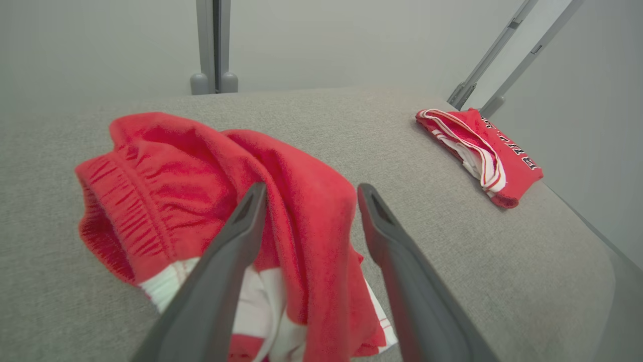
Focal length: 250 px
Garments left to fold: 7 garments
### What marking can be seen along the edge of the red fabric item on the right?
There is some lettering along its edge.

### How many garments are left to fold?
There are 7 garments left to fold.

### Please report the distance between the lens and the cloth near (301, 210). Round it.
10 cm

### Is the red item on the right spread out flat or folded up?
It is folded up.

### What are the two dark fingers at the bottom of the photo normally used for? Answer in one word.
Gripping

